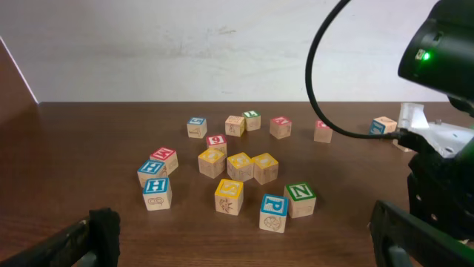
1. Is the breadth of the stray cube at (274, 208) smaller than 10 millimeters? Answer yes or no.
no
